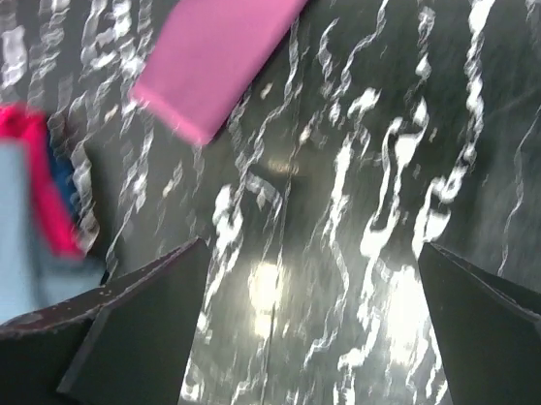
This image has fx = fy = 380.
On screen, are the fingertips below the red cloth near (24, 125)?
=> Yep.
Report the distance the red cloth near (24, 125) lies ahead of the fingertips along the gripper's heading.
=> 20.2 centimeters.
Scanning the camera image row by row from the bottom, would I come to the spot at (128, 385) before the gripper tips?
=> Yep.
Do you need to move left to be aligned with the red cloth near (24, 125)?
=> Yep.
